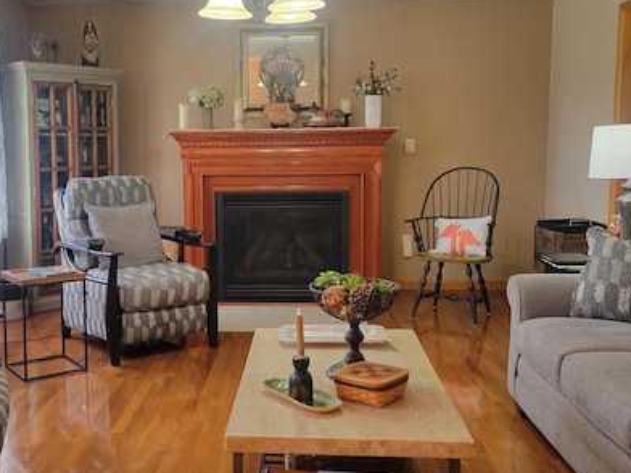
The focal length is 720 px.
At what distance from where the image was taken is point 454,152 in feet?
19.5

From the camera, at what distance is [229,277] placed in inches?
220

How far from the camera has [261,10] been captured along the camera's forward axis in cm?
571

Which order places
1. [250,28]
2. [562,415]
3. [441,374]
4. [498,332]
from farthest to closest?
[250,28] → [498,332] → [441,374] → [562,415]

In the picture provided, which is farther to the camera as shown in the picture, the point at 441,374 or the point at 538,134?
the point at 538,134

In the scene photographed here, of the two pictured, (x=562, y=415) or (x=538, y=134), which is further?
(x=538, y=134)

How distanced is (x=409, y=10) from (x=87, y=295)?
3432 mm

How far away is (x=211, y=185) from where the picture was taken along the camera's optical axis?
214 inches

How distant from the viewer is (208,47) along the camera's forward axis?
19.0 ft

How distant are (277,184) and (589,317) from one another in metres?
2.78

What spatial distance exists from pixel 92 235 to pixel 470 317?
8.76ft

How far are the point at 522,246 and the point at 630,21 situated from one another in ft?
6.77

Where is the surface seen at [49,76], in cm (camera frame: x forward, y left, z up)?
(513, 196, 118)

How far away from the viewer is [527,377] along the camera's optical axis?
3168 millimetres

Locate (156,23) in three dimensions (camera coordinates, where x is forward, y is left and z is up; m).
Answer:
(5.76, 1.30, 1.75)

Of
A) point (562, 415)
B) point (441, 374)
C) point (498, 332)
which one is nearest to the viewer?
point (562, 415)

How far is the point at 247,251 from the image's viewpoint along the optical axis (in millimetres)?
5582

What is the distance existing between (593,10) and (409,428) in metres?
4.07

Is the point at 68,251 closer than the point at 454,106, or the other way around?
the point at 68,251

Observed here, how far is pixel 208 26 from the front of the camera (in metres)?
5.77

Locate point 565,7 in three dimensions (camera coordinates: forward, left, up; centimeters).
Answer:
(556, -187, 173)

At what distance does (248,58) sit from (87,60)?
128cm

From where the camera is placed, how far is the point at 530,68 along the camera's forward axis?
19.3 feet
